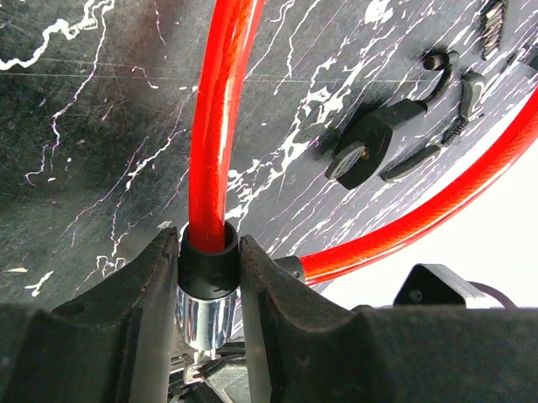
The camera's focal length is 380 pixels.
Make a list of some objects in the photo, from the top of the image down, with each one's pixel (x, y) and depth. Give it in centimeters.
black plastic part: [473, 85]; 31.8 cm
black coiled cable: [459, 125]; 40.6 cm
black plastic part: [382, 130]; 22.5 cm
black plastic part: [428, 154]; 39.9 cm
black plastic part: [203, 275]; 13.3 cm

